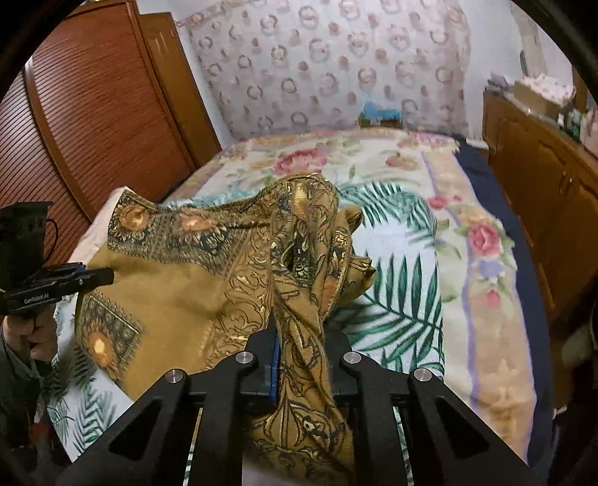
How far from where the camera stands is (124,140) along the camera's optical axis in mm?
794

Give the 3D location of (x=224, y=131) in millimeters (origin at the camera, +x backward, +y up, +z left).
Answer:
(-2003, 1233, 721)

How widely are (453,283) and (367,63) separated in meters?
1.667

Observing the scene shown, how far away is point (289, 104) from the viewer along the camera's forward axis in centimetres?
165.4

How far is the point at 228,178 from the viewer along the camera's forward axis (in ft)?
3.412

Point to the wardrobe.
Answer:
(93, 112)

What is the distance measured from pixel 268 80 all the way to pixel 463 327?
204.1 cm

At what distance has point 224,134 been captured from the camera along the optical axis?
2.035 metres

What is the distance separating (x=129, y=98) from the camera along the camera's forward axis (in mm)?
735

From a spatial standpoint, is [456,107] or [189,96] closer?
[456,107]

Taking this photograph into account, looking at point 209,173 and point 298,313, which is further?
point 209,173

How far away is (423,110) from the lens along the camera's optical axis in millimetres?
1327

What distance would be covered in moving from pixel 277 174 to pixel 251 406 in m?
0.977

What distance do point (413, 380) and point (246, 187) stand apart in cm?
96.2

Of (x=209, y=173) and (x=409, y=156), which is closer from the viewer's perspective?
(x=409, y=156)

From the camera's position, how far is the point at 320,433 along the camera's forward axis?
0.063 m

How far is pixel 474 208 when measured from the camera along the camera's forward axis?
584 millimetres

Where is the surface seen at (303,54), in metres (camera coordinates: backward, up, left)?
(-1.294, 1.531, -0.045)
